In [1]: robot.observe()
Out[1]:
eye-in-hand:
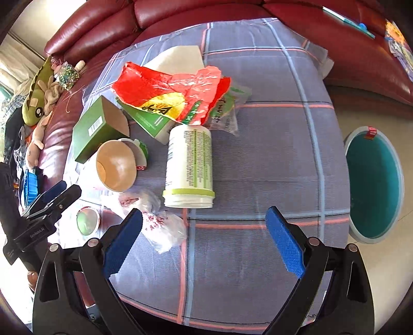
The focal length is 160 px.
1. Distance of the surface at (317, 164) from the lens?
16.2cm
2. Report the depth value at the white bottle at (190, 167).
15.4cm
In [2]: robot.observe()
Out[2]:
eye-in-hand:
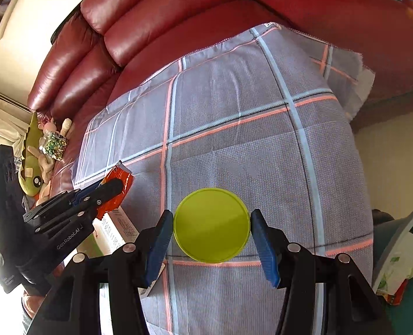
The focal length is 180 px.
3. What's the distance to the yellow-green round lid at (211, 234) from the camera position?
11.3cm
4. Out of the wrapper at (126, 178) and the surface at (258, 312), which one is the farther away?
The wrapper at (126, 178)
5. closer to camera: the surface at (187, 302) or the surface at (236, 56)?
The surface at (187, 302)
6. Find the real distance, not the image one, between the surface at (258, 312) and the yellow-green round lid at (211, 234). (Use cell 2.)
10.4cm
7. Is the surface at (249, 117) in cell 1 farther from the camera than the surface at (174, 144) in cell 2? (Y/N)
N
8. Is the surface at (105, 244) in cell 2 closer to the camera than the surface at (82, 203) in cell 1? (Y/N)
Y
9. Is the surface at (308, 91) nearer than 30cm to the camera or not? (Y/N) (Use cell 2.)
Y
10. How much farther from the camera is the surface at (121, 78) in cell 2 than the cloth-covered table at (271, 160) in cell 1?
42.7cm
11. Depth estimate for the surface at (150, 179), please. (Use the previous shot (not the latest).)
22.0cm
